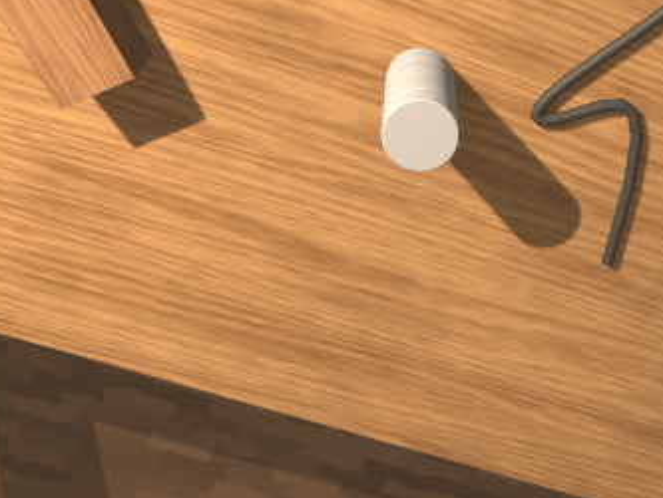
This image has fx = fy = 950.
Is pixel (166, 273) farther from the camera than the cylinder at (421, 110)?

Yes

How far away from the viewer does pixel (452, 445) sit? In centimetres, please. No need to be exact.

48 centimetres

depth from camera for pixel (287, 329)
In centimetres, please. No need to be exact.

45 centimetres

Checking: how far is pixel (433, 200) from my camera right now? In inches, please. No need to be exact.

16 inches

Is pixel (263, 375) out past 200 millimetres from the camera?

Yes

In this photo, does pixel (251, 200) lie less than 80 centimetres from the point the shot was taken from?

Yes

